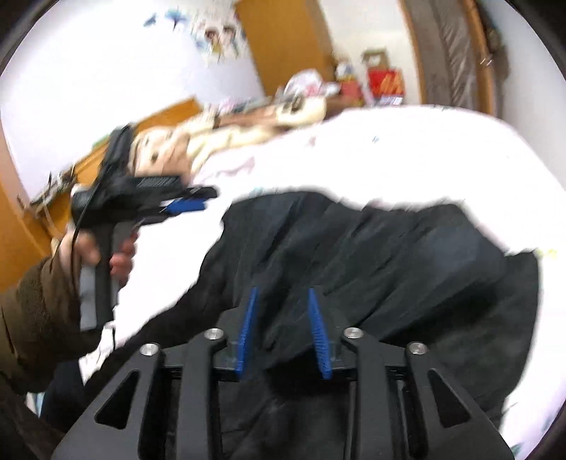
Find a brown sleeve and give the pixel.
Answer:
(39, 311)

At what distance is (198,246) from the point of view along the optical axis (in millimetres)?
453

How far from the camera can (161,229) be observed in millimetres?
588

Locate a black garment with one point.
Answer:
[389,254]

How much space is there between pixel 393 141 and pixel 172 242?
0.690m

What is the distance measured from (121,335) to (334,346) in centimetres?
42.4

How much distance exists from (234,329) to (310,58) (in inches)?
94.58

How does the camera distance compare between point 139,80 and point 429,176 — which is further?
point 139,80

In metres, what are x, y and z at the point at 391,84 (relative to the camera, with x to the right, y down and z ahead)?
(1.178, -1.636, 1.663)

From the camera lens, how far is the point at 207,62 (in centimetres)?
145.8

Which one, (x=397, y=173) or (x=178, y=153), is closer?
(x=397, y=173)

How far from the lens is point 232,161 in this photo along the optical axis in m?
0.716

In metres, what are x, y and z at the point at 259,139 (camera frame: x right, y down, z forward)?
(-0.092, -0.406, 0.840)

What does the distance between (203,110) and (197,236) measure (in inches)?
60.51

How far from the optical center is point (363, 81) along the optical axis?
1852mm

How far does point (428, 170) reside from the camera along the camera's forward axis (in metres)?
0.386

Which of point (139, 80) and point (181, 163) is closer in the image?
point (181, 163)

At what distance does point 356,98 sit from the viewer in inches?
75.11

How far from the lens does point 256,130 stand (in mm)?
846
